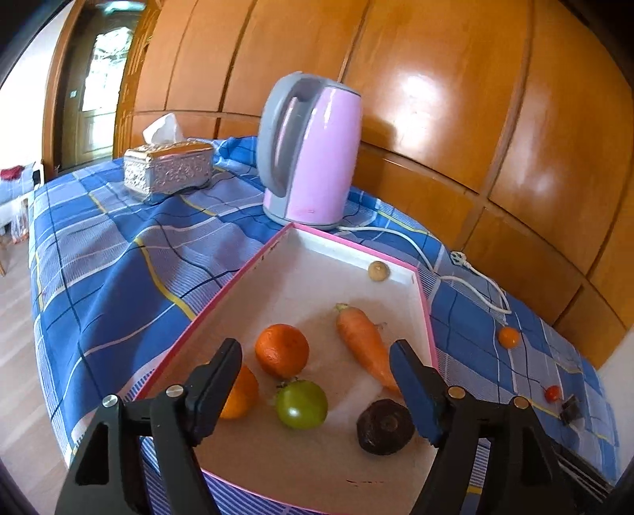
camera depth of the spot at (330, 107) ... 0.284 metres
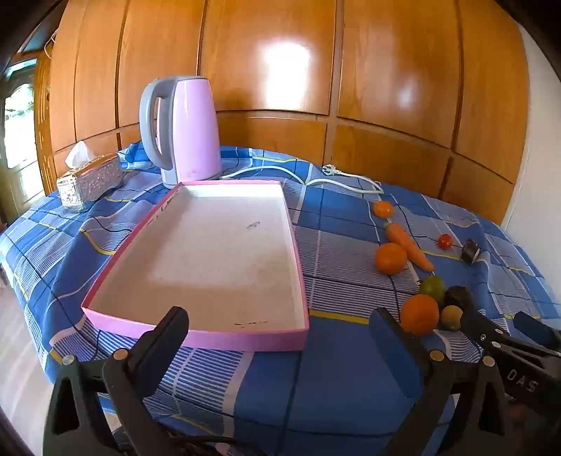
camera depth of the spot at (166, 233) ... 0.269 metres
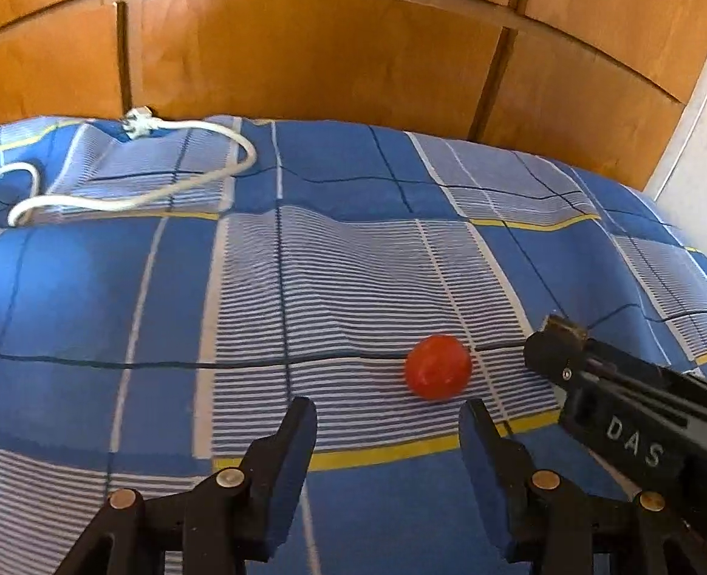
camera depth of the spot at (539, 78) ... 0.354 metres
